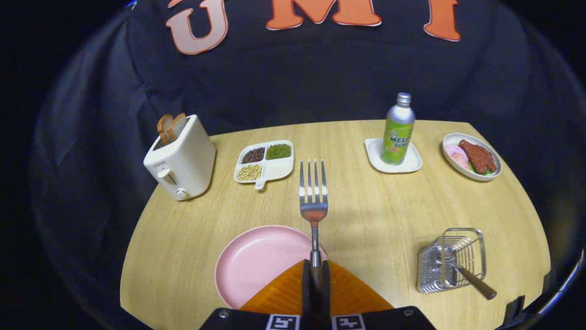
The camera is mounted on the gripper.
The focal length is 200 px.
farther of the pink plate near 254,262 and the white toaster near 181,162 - The white toaster
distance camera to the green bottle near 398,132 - 360 mm
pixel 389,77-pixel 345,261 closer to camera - Pixel 345,261
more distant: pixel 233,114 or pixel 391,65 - Pixel 233,114
